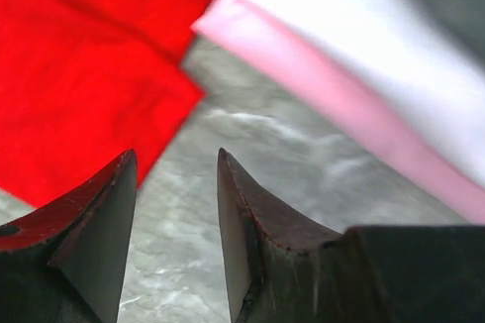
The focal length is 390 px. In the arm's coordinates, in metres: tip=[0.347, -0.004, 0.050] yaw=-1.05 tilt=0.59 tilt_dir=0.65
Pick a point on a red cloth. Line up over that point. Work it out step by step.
Red cloth: pixel (33, 2)
Spot straight below the gripper: (184, 129)
Error right in the image ≈ -0.065 m
Error up in the image ≈ 0.058 m
Image right, in the arm's axes = (cos(yaw), sin(yaw)) = (cos(-1.05), sin(-1.05)) = (0.498, -0.867)
Image up, in the arm's axes = (-sin(yaw), cos(yaw)) = (0.867, 0.498)
Move = error right · image right + error up · image up = -0.065 · (0.498, -0.867) + 0.058 · (0.867, 0.498) = (0.018, 0.085) m
Target = tip + move = (0.347, -0.004) + (0.018, 0.085) = (0.365, 0.081) m
Length of the move = √(0.018² + 0.085²) = 0.087 m
Lined up before the move (within 0.02 m)? 0.087 ≥ 0.02, so no
